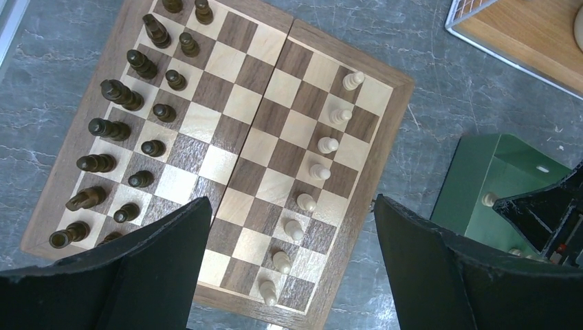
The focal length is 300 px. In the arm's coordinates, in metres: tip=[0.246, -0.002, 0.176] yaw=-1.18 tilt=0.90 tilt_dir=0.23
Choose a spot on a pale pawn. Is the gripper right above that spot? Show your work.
Pale pawn: at (353, 80)
Spot straight below the gripper: (265, 186)
Error right in the image: about 0.081 m
Error up in the image: about 0.100 m
Image right, in the arm's axes = (cos(yaw), sin(yaw)) = (cos(-1.18), sin(-1.18)) = (0.381, -0.925)
Image up, in the arm's axes = (-sin(yaw), cos(yaw)) = (0.925, 0.381)
Move = error right * image right + error up * image up = 0.081 * (0.381, -0.925) + 0.100 * (0.925, 0.381) = (0.123, -0.037) m
New position = tip + move = (0.246, -0.002) + (0.123, -0.037) = (0.369, -0.039) m
Length of the move = sqrt(0.123^2 + (-0.037)^2) = 0.128 m
Lined up (within 0.02 m)? 0.128 >= 0.02, so no
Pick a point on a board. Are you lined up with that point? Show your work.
Board: at (258, 100)
Spot straight below the gripper: (265, 186)
Error right in the image: about -0.007 m
Error up in the image: about 0.082 m
Image right, in the arm's axes = (cos(yaw), sin(yaw)) = (cos(-1.18), sin(-1.18)) = (0.381, -0.925)
Image up, in the arm's axes = (-sin(yaw), cos(yaw)) = (0.925, 0.381)
Move = error right * image right + error up * image up = -0.007 * (0.381, -0.925) + 0.082 * (0.925, 0.381) = (0.073, 0.038) m
New position = tip + move = (0.246, -0.002) + (0.073, 0.038) = (0.319, 0.036) m
Length of the move = sqrt(0.073^2 + 0.038^2) = 0.082 m
Lined up (within 0.02 m)? 0.082 >= 0.02, so no
